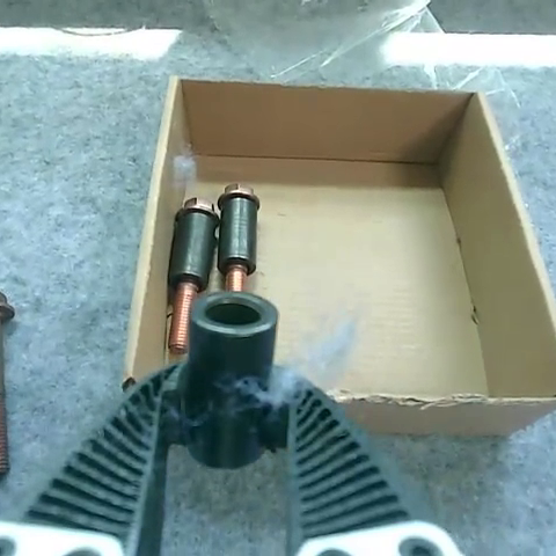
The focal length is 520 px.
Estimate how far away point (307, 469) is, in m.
0.094
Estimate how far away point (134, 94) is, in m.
0.313
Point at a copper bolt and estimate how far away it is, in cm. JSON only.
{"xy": [175, 341], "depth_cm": 21.7}
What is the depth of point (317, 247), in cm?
25.9
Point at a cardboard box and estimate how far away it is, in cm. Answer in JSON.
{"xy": [396, 228], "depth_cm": 26.7}
